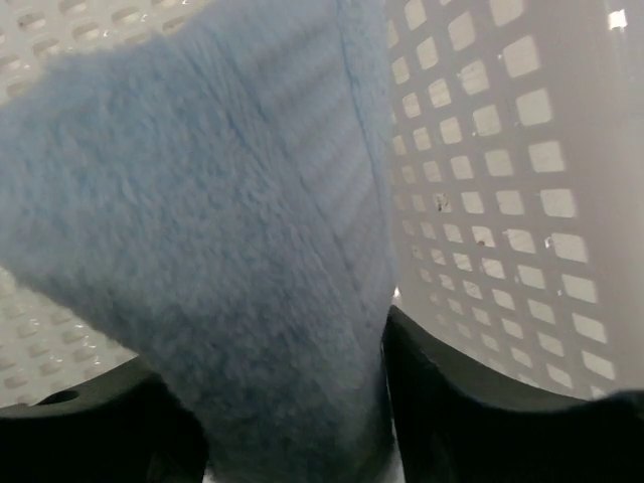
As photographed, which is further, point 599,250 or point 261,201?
point 599,250

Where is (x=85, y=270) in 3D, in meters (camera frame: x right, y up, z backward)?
(-0.049, -0.005, -0.079)

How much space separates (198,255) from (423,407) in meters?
0.06

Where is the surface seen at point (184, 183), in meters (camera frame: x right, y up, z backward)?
(-0.031, 0.013, -0.083)

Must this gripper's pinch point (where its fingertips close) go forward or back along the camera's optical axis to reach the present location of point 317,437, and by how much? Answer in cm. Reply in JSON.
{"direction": "back", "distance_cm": 4.9}

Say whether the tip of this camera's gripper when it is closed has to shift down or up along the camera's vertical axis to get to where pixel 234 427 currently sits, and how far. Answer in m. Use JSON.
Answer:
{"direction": "down", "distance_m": 0.019}

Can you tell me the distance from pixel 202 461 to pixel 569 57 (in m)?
0.20

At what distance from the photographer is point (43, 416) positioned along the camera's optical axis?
0.153 feet

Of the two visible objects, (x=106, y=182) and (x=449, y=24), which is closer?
(x=106, y=182)

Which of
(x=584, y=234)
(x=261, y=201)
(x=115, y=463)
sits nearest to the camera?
(x=115, y=463)

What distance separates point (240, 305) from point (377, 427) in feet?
0.18

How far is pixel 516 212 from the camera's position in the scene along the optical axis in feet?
0.57

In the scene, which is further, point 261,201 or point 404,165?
point 404,165

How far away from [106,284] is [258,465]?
0.188 ft

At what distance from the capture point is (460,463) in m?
0.06

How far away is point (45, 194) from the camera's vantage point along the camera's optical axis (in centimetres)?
7.8

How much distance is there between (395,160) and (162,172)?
0.11 m

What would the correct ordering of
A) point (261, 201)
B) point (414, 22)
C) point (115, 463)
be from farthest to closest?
point (414, 22) > point (261, 201) > point (115, 463)

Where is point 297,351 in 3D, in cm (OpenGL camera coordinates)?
(-0.7, -2.5, -9.3)

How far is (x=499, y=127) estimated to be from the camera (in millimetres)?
167

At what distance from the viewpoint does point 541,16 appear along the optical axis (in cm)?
15.9

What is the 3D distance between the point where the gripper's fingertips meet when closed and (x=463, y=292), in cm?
7.8

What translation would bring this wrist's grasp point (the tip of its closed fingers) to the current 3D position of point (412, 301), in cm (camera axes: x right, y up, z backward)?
(4.6, -0.1, -3.1)

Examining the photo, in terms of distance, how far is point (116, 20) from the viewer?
14.4cm

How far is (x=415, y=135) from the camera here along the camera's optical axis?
0.16 m

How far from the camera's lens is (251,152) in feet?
0.29

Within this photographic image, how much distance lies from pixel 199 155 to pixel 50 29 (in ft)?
0.37
